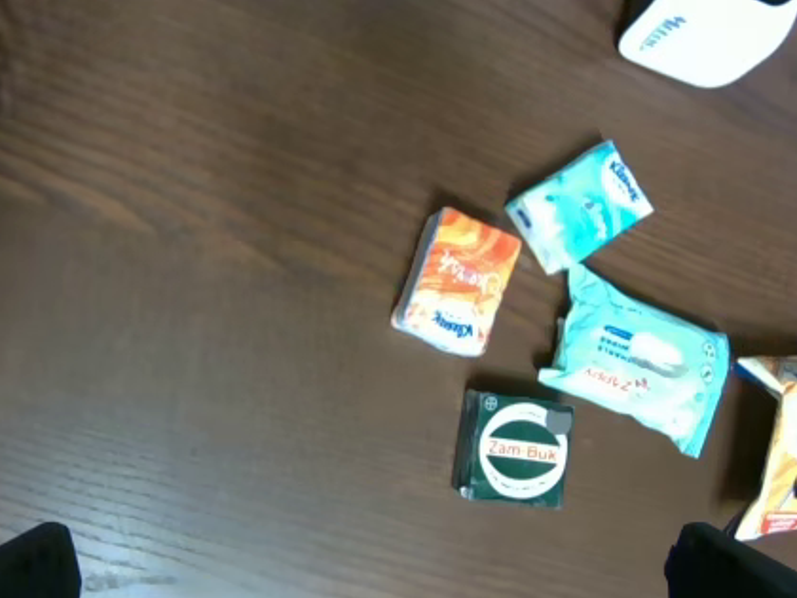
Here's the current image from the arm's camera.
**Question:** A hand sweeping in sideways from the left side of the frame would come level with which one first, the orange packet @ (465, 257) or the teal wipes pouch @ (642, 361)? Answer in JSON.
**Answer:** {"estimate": "the orange packet"}

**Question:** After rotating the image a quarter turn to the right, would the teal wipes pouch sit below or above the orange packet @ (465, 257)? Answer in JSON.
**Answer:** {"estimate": "below"}

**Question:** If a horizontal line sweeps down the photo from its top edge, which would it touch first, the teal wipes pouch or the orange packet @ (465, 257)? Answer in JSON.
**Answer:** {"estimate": "the orange packet"}

